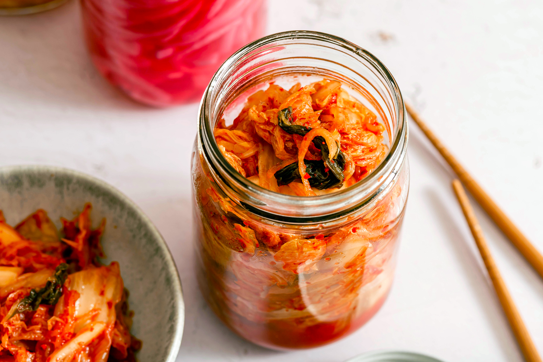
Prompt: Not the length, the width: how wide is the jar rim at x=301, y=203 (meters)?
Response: 0.084 m

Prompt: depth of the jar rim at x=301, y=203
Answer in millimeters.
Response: 312 mm

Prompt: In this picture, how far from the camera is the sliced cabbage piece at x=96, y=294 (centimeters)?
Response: 39.1 cm

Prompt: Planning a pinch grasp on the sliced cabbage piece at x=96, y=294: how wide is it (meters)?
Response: 0.025 m

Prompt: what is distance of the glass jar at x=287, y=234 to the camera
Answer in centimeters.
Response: 33.3 cm

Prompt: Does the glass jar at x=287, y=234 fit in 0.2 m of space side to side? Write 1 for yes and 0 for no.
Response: 1

